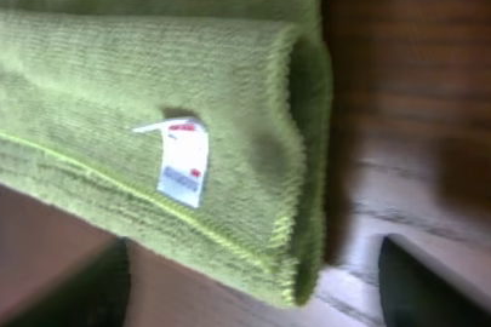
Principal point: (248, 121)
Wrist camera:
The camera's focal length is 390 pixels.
Question: Please provide the camera-relative position of the small white tag as an (x, y, z) triple in cm, using the convention x right, y down, z forward.
Answer: (-2.2, 0.3, 13.1)

